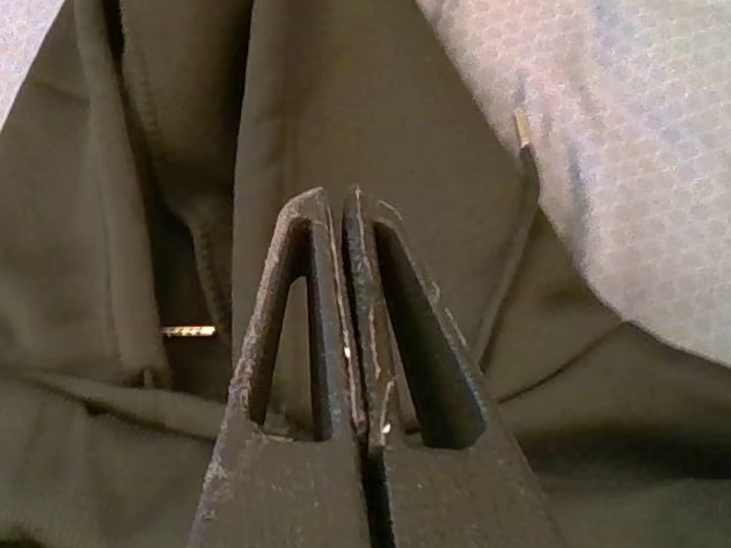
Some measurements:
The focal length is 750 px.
### 60 centimeters — is the spot at x=287, y=68 closer than that to the camera? Return a boolean.
true

### depth of the spot at x=675, y=296
Give it in cm. No need to be exact.
27 centimeters

### Measure how far the spot at x=482, y=174 and the spot at x=143, y=289 are from each other. Give it in cm. No need to be exact.
13 centimeters

### Is the camera more than 50 centimeters away from the spot at x=128, y=308? Return a boolean.
false

### Tell me the distance from the camera to the spot at x=726, y=57. Give it in cm. No need to be exact.
29 centimeters

### How far does the spot at x=651, y=95 lie from the point of view of this shot? Give it in cm. No need to be exact.
29 centimeters

### Please report the distance between the lens and the spot at x=143, y=289. Give it in cm. No need to be exact.
27 centimeters

### For this image, determine the depth of the spot at x=482, y=174. Give it in cm. No need to be exact.
28 centimeters

